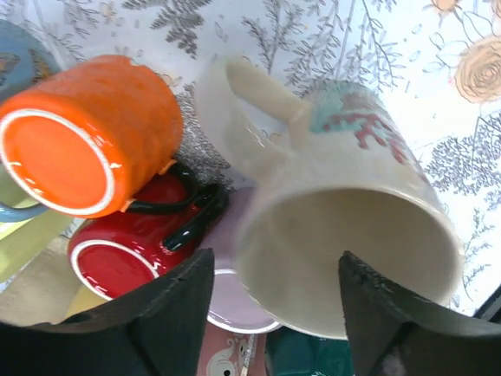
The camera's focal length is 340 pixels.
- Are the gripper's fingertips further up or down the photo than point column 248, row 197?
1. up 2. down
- 2
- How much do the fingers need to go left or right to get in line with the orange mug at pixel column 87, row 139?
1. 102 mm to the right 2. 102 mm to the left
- 2
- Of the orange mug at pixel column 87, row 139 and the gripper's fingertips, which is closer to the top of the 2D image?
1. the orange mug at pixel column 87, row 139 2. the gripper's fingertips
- 1
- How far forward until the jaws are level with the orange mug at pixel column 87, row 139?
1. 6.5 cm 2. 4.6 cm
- 1
